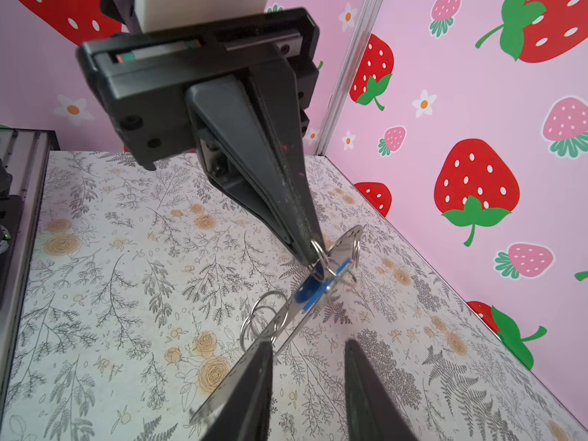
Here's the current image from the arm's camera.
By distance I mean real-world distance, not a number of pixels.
Point (155, 120) and point (81, 199) are 476 mm apart.
The depth offset of point (170, 148) relative to point (155, 120) is 27 mm.
A string stretched from point (170, 148) to point (114, 183) would measure 479 mm.
The distance of point (376, 25) from point (243, 101) is about 806 mm.
From the lens, point (114, 183) is about 509 mm away.
